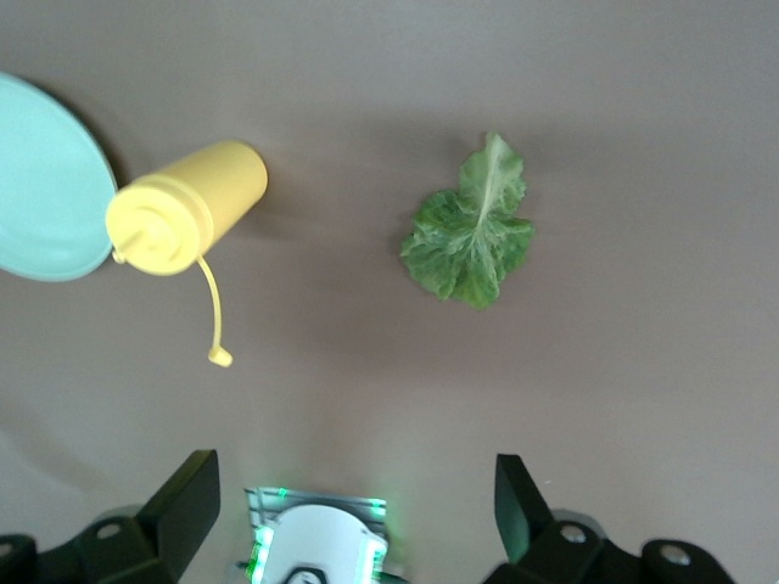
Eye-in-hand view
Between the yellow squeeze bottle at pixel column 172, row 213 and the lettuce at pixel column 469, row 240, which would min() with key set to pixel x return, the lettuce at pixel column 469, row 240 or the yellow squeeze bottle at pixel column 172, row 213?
The yellow squeeze bottle.
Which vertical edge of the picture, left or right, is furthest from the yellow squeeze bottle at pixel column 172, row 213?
Right.
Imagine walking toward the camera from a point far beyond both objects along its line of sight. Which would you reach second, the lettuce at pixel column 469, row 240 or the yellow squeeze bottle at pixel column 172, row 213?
The yellow squeeze bottle.
